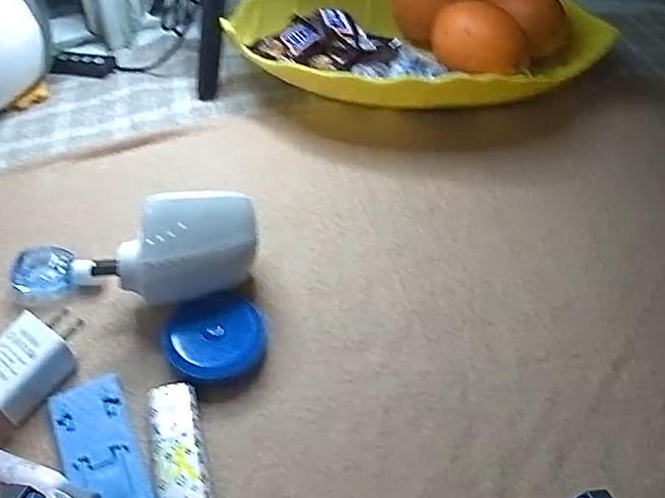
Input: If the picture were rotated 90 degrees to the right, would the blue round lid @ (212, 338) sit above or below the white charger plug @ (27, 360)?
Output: below
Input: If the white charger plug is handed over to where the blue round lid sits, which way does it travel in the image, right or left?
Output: right
